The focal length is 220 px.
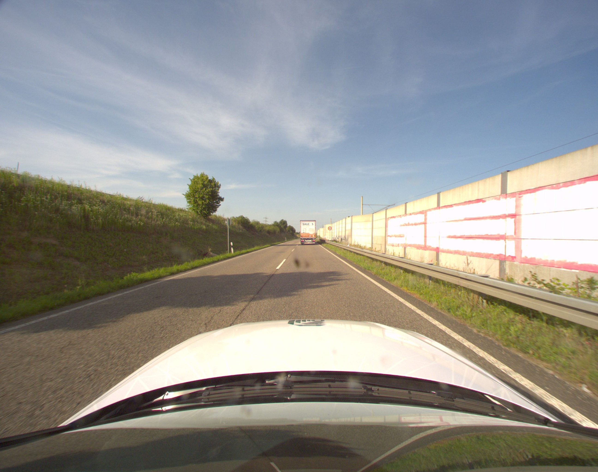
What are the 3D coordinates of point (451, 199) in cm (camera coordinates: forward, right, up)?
(1399, 929, 220)

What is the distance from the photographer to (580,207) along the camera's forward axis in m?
7.48

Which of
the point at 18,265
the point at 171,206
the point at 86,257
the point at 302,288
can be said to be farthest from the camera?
the point at 171,206

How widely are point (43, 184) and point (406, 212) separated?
81.6 feet

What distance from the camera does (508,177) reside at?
397 inches

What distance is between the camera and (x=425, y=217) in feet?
56.0

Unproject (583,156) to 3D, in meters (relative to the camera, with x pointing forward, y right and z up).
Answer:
(7.40, 9.26, 2.56)

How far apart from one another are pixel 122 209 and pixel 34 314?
555 inches

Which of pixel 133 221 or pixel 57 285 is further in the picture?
pixel 133 221

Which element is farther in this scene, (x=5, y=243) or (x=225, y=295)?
(x=5, y=243)

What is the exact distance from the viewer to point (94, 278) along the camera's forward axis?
27.2 feet

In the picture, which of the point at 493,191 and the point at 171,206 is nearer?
the point at 493,191

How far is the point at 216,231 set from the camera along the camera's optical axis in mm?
27244

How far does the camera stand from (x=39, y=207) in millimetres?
10139

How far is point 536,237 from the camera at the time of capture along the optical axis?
887cm

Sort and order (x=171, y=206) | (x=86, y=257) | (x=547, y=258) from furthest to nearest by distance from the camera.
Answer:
(x=171, y=206)
(x=86, y=257)
(x=547, y=258)

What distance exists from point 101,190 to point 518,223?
2533cm

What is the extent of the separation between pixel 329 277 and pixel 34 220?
12.4 m

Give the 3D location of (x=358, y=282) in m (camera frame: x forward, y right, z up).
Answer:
(7.25, 1.80, -1.53)

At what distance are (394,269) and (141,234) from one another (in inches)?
592

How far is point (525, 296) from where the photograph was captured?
11.2 ft

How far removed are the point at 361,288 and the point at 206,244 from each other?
17.3 m

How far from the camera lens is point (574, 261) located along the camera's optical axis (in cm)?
760
